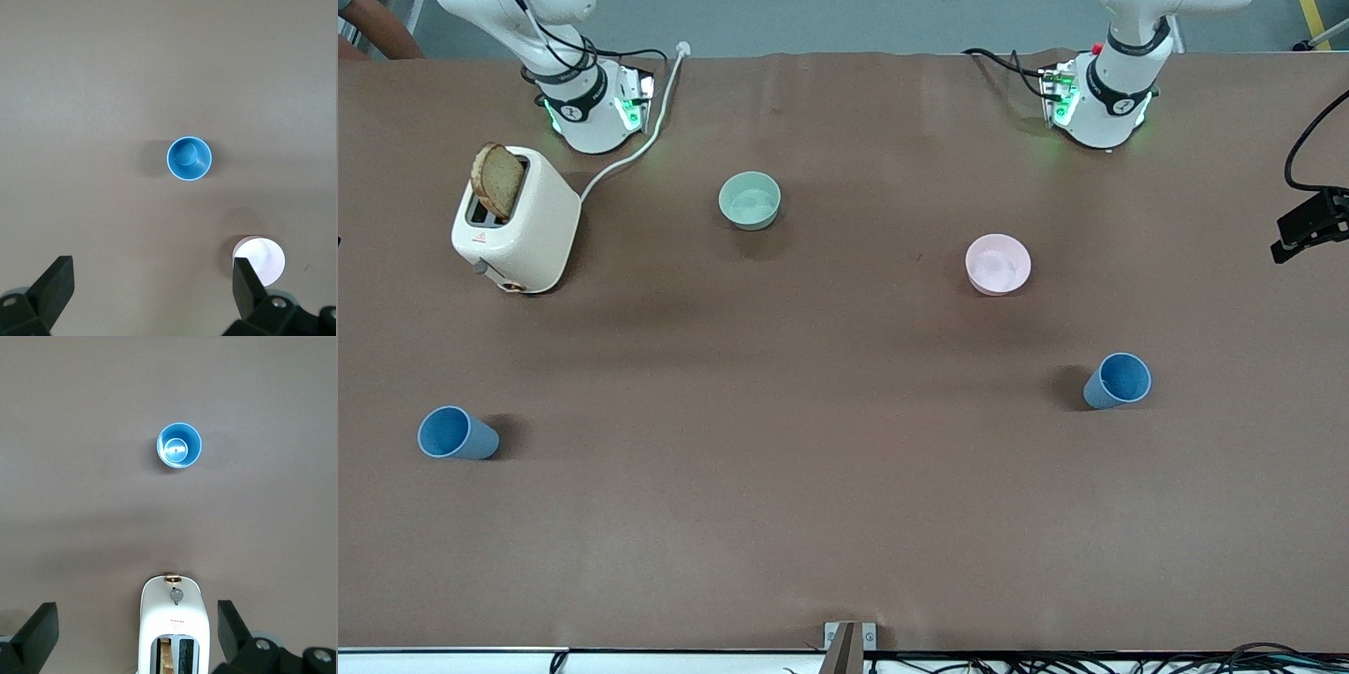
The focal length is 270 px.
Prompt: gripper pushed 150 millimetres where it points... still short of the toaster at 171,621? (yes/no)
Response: Yes.

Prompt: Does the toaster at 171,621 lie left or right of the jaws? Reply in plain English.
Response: I'm going with right.

